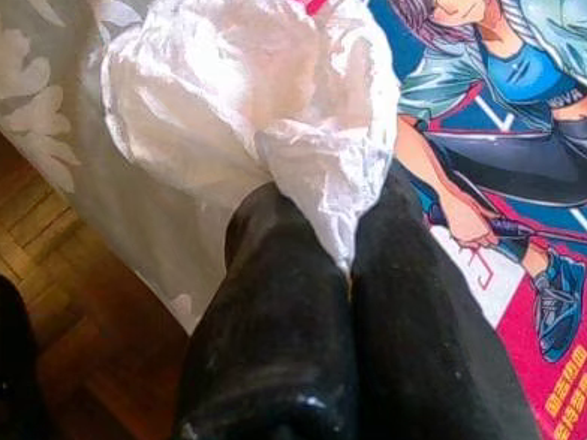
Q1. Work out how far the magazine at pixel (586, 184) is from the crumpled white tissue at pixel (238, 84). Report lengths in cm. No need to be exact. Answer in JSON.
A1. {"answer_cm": 16}

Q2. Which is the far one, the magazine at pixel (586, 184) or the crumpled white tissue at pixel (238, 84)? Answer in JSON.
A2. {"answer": "magazine"}

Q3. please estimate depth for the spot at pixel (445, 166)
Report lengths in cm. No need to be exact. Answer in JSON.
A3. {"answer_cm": 20}

